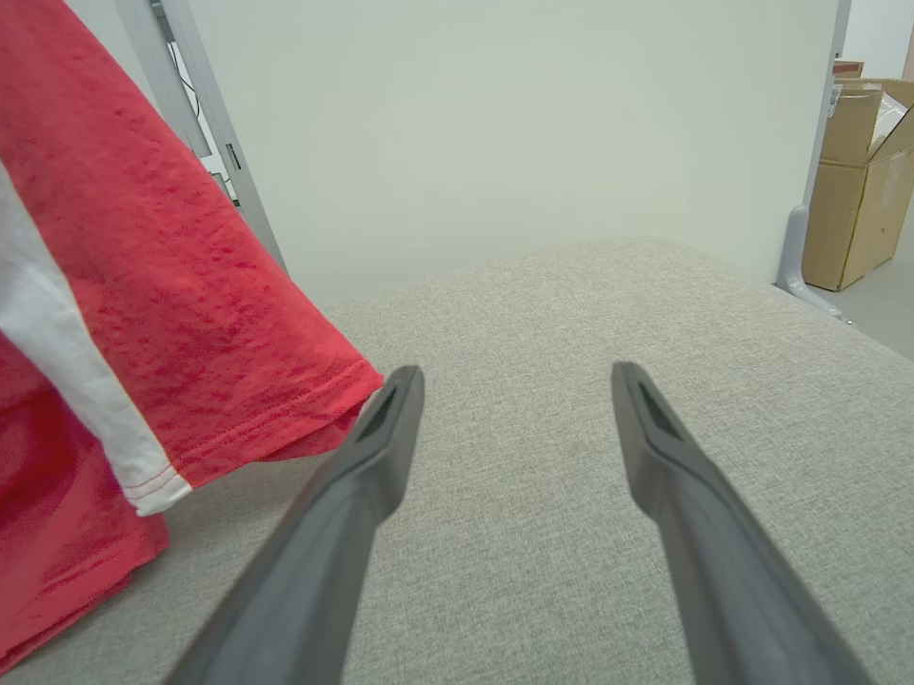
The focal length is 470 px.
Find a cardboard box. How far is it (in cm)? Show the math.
Position in the image: (865, 174)
Edges: (845, 286), (904, 81)
Apparent span = √((904 - 845)² + (286 - 81)²) = 213 px
Real span ≈ 43.8 cm
Distance from the camera = focal length × real span / apparent span = 470 × 43.8 / 213 = 96.6 cm
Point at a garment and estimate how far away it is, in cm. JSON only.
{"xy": [121, 362], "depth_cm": 19.3}
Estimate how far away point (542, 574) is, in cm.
20.5
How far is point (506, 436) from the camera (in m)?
0.272
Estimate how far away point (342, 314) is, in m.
0.435
